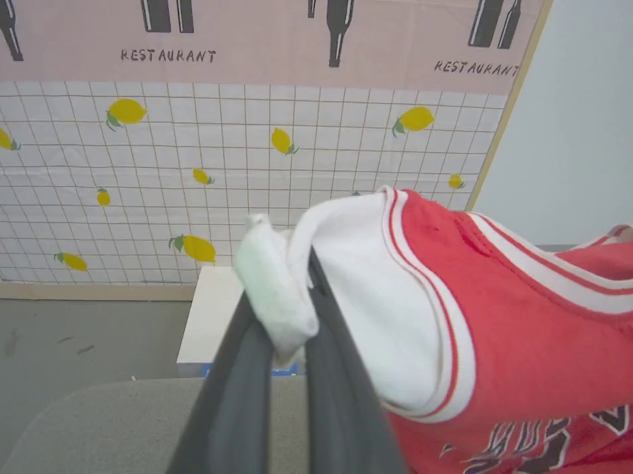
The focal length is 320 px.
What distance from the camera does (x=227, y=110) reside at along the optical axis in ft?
2.051

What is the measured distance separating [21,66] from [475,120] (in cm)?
91.4

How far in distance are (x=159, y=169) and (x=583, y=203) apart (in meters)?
1.321

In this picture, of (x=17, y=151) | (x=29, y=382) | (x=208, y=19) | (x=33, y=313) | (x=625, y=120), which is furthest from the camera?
(x=625, y=120)

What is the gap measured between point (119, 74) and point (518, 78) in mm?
789

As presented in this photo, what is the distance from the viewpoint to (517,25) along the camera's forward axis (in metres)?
0.623

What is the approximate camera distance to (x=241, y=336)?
2.80 inches

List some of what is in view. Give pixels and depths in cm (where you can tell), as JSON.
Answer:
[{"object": "white block", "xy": [207, 315], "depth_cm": 73.9}, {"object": "garment", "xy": [546, 356]}]

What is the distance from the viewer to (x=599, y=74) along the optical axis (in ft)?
2.897

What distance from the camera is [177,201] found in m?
0.728

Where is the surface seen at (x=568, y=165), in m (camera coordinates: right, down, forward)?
(0.766, -0.220, 1.055)

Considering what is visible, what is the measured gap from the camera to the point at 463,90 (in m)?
0.681

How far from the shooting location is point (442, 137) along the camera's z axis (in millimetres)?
734

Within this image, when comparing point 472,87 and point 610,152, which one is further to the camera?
point 610,152

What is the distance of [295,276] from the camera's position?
0.270 ft

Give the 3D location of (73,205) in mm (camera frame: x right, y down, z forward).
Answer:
(-578, -74, 693)

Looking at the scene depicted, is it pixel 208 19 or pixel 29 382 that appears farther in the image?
pixel 29 382

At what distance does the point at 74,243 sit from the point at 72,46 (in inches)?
18.89
